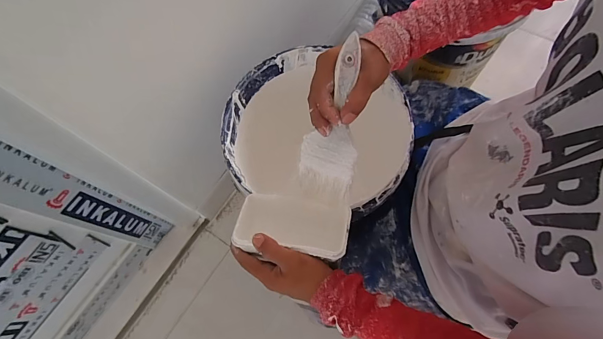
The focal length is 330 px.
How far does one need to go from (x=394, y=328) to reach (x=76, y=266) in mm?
596

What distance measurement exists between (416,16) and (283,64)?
10.86 inches

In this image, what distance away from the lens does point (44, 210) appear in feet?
1.635

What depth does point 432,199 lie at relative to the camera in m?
0.478

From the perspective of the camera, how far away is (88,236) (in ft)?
2.014

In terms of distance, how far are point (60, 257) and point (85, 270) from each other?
0.270 ft

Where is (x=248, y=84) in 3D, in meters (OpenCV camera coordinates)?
(-0.095, -0.150, 0.584)

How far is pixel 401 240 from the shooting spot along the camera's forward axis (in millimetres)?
546

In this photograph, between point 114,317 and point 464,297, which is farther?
point 114,317

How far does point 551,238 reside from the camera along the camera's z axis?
26.0 centimetres

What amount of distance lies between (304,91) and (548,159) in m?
0.466

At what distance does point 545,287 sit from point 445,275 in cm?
18.7

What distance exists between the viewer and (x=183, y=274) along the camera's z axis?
0.802m

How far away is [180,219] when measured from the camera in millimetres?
807

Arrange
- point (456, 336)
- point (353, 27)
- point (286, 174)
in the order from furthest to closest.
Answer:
point (353, 27), point (286, 174), point (456, 336)

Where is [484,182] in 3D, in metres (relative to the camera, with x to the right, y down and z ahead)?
(0.200, 0.015, 0.359)

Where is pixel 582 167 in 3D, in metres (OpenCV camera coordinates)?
(0.197, -0.001, 0.231)

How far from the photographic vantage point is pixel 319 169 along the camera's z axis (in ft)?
1.405

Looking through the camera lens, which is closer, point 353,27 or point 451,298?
point 451,298

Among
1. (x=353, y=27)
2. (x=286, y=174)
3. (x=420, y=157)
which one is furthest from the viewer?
(x=353, y=27)

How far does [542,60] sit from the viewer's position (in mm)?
912

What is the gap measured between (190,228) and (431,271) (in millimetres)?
584

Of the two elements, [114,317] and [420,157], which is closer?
[420,157]
